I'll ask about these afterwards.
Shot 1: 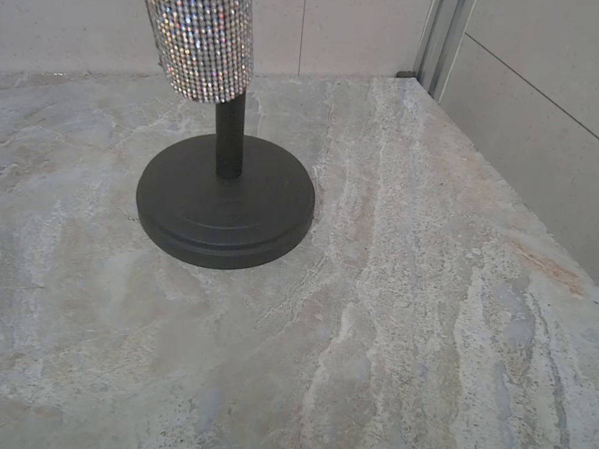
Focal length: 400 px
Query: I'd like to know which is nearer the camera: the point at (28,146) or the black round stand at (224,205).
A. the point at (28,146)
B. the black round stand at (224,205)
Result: B.
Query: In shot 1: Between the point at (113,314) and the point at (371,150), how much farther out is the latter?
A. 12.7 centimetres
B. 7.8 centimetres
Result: A.
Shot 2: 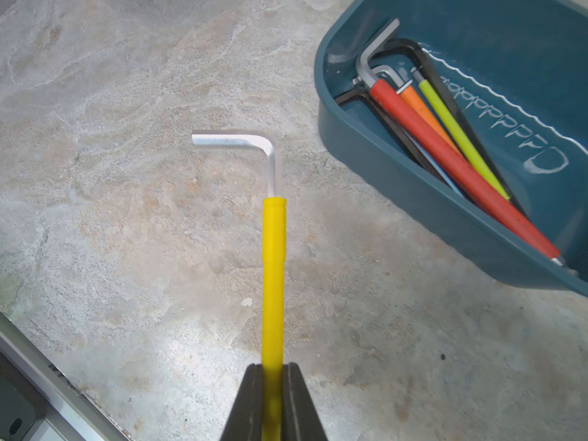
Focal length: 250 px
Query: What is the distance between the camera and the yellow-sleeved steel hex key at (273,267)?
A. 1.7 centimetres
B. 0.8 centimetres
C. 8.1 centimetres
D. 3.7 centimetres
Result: C.
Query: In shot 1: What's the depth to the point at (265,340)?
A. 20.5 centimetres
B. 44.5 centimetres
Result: A.
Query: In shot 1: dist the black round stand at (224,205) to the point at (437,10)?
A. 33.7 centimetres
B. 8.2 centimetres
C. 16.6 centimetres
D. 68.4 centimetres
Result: A.
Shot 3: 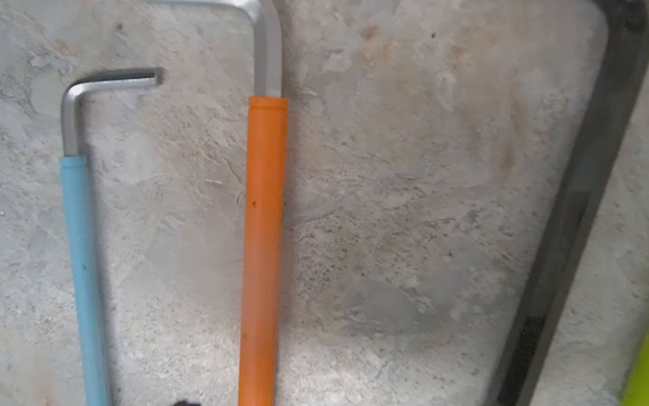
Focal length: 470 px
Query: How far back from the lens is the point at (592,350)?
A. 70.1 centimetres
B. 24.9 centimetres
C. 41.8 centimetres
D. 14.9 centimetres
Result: D.
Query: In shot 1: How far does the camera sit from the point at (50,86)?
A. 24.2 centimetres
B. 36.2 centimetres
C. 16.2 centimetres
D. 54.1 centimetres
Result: B.
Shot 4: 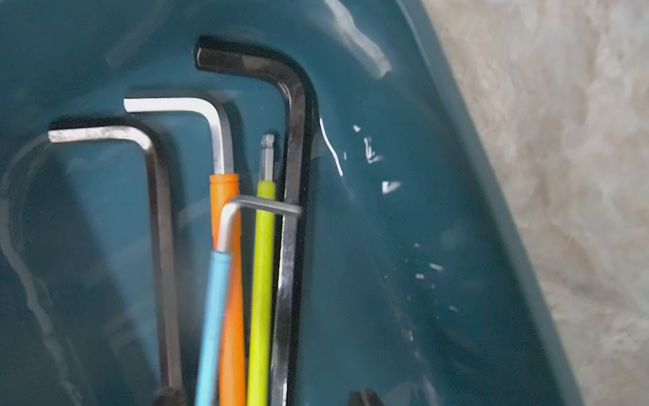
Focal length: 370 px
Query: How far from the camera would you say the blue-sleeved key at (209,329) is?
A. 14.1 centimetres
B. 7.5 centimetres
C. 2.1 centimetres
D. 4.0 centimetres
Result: A.
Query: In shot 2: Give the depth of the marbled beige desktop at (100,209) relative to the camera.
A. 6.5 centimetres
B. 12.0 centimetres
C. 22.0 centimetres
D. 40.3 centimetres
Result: C.
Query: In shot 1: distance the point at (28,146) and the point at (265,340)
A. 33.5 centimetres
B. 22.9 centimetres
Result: B.
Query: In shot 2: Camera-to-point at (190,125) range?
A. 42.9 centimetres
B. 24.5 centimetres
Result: B.
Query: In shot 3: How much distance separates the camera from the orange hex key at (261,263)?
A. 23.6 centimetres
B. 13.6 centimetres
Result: B.
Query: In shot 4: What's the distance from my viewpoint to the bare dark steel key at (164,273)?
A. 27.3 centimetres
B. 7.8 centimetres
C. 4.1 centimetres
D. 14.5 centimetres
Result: D.
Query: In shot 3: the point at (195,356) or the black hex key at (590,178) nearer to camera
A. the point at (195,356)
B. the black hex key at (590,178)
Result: B.
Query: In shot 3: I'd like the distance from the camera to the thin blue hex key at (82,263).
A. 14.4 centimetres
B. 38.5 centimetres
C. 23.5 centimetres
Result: A.
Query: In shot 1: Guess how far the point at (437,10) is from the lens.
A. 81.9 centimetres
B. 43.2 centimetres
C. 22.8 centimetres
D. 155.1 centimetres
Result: B.
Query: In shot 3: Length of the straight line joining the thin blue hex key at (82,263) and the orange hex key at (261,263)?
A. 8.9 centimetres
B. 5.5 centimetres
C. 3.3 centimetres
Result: B.
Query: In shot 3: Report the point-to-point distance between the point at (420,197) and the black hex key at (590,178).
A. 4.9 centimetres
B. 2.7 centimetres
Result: A.
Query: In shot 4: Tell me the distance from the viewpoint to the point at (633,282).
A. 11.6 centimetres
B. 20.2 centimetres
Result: B.
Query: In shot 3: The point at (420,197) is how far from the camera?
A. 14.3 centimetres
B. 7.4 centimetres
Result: A.
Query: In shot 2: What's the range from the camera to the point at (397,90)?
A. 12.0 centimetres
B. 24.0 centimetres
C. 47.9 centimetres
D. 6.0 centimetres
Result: B.
